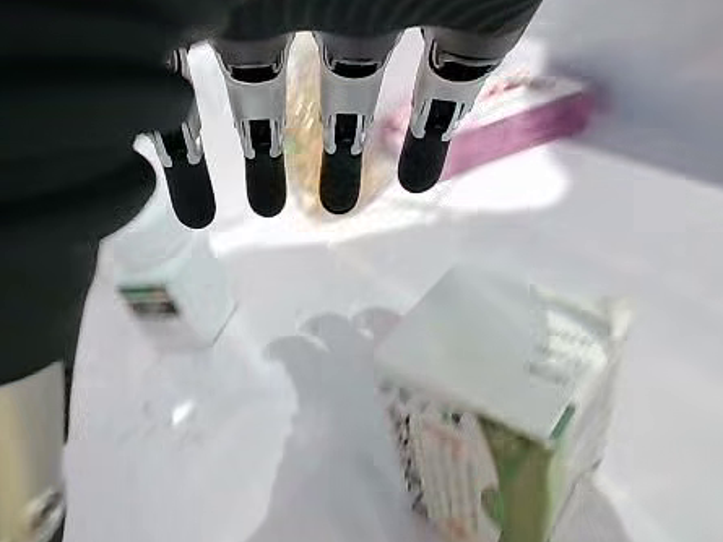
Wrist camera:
the green-and-white carton @ (502, 425) camera depth (cm) ... 9.7
the spot at (275, 94) camera depth (cm) ... 13.1
the spot at (397, 302) camera depth (cm) ... 23.9
